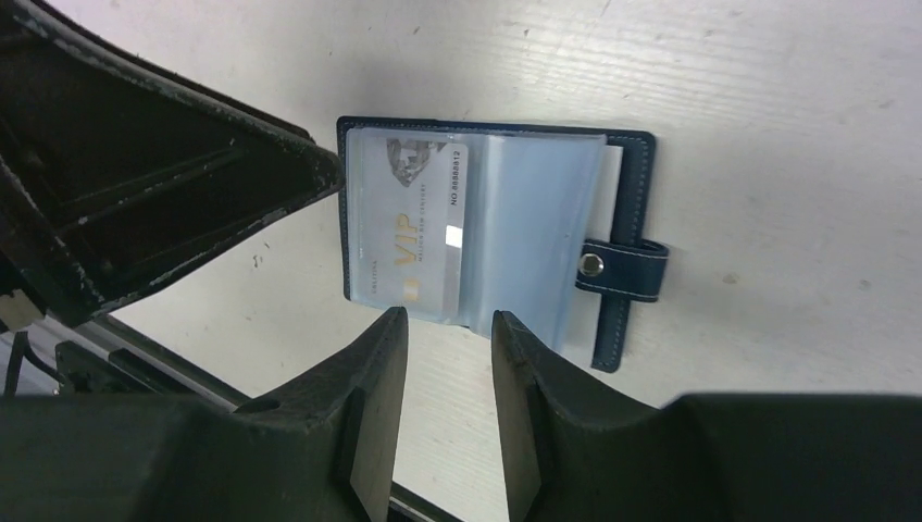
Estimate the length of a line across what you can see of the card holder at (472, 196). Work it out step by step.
Real span ~ 16.5 cm
Edges: (341, 236), (667, 252)
Span in the image = sqrt((667 - 341)**2 + (252 - 236)**2) = 326 px
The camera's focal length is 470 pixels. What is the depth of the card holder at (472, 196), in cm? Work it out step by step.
Depth = focal length * real span / span in the image = 470 * 16.5 / 326 = 23.8 cm
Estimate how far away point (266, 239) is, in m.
0.298
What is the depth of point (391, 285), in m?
0.250
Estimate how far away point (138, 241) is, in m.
0.128
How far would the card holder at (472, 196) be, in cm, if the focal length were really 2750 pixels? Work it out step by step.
Depth = focal length * real span / span in the image = 2750 * 16.5 / 326 = 139.2 cm
